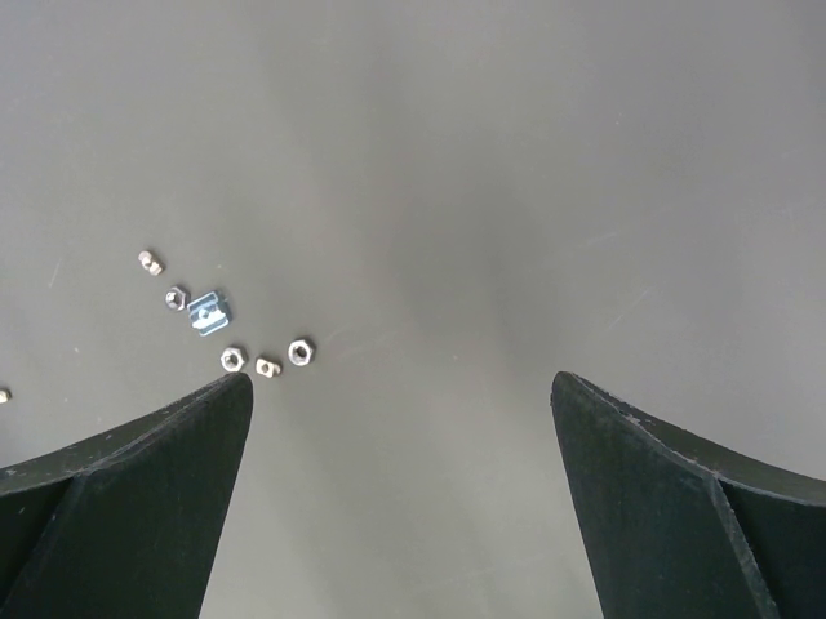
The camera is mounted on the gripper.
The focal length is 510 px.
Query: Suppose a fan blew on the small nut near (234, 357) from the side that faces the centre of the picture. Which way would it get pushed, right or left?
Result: Left
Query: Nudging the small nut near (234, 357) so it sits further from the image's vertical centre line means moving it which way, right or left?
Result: Left
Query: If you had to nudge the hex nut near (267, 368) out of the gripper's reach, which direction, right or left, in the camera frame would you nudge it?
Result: Left
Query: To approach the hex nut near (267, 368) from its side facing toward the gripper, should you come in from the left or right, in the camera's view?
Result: Right
